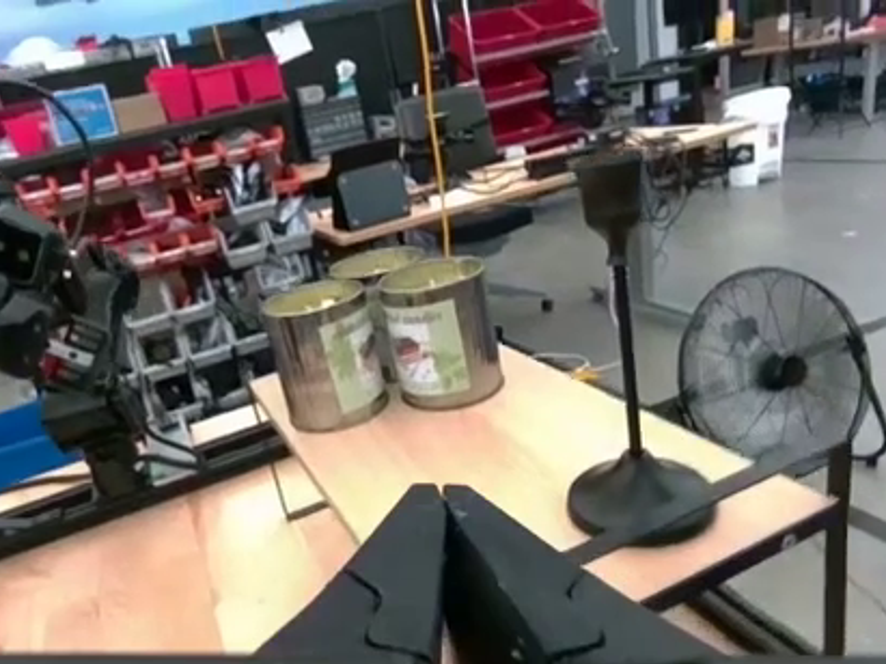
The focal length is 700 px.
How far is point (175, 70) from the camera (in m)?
2.244
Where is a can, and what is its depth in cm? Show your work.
Location: (317, 324)
Edge pixels: (276, 368), (374, 343)
Apparent size = sqrt((374 - 276)^2 + (368 - 343)^2) = 101 px
Physical size: about 7.2 cm
Distance from the camera = focal length * physical size / apparent size = 700 * 7.2 / 101 = 49.9 cm
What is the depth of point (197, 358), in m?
2.417
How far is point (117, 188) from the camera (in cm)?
226.4
